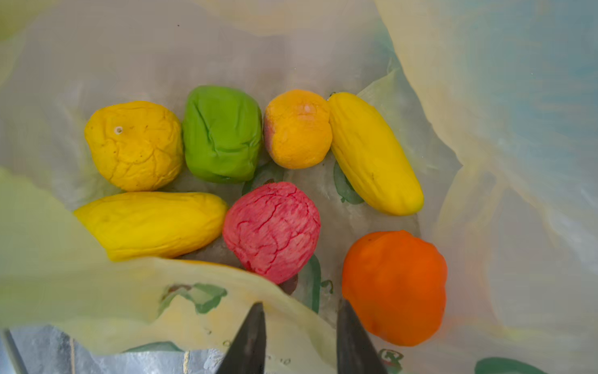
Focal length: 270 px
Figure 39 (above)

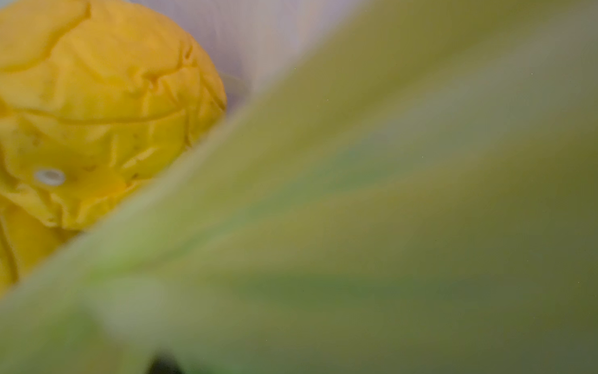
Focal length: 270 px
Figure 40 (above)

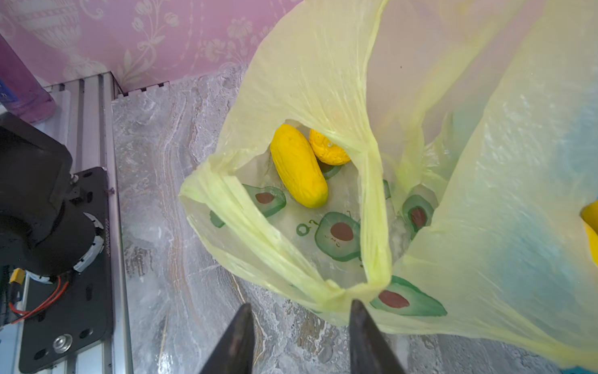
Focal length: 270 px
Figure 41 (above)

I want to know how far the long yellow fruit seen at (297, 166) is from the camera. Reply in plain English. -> Seen from the camera, the long yellow fruit seen at (297, 166) lies at a depth of 319 mm.
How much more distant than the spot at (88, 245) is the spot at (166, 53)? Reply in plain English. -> From the camera, the spot at (166, 53) is more distant than the spot at (88, 245) by 203 mm.
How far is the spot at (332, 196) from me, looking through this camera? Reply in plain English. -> The distance between the lens and the spot at (332, 196) is 345 mm.
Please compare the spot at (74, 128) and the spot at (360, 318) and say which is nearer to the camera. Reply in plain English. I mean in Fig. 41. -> Between the spot at (74, 128) and the spot at (360, 318), the one closer to the camera is the spot at (360, 318).
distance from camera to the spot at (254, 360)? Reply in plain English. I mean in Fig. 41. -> The distance from the camera to the spot at (254, 360) is 259 mm.
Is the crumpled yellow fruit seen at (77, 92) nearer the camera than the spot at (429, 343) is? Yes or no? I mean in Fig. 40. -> yes
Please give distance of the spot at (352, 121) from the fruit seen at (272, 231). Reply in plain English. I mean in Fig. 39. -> The segment joining the spot at (352, 121) and the fruit seen at (272, 231) has a length of 112 mm.
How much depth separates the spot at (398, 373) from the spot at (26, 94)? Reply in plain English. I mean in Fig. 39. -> The offset in depth of the spot at (26, 94) relative to the spot at (398, 373) is 49 mm.
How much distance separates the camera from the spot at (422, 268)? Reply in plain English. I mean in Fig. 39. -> The spot at (422, 268) has a depth from the camera of 183 mm.
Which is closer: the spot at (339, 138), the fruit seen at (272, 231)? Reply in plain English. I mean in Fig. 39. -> Comparing the spot at (339, 138) and the fruit seen at (272, 231), the smaller distance from the camera belongs to the fruit seen at (272, 231).
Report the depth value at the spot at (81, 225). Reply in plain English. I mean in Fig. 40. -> The spot at (81, 225) lies at roughly 66 mm from the camera.
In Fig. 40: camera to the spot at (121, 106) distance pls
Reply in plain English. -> Seen from the camera, the spot at (121, 106) lies at a depth of 64 mm.
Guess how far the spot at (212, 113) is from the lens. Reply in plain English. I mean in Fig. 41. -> The camera sees the spot at (212, 113) at a depth of 421 mm.
